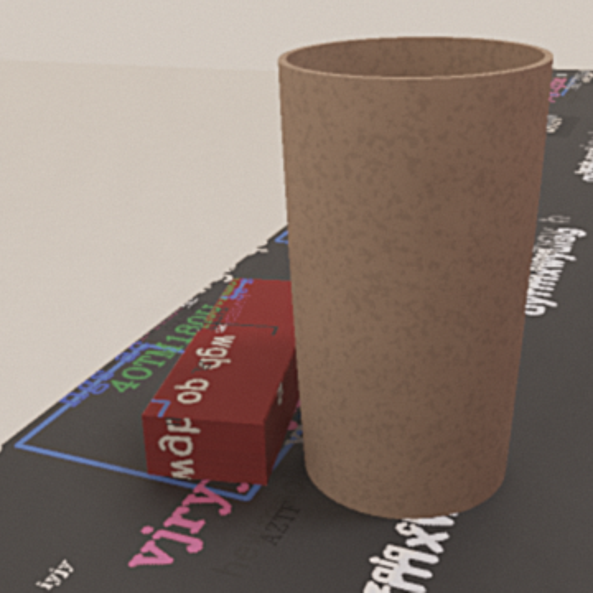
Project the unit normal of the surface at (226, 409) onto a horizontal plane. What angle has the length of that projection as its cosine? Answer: 90°
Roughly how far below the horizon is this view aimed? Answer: 23°
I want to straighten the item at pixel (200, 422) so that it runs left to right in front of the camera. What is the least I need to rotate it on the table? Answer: 79°
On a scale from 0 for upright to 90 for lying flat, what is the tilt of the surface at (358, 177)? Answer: 2°
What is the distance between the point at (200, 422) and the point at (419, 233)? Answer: 13.2 centimetres
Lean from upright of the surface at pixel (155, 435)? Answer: 0°
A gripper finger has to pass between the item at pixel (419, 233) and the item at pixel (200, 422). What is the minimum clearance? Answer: 1.0 centimetres
